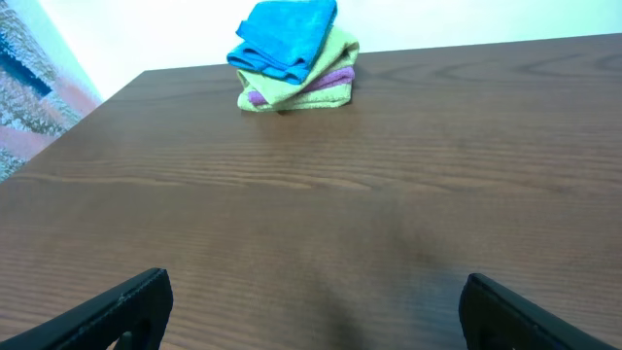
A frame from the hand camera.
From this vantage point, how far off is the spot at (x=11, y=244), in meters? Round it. 0.34 m
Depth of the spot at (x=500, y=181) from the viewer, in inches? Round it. 12 in
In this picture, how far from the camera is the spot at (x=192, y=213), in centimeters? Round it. 34 cm
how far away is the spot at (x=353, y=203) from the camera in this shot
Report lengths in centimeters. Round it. 31 cm
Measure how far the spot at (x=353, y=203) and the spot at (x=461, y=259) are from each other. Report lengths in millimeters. 107 mm
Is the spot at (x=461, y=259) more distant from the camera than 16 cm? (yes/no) Yes
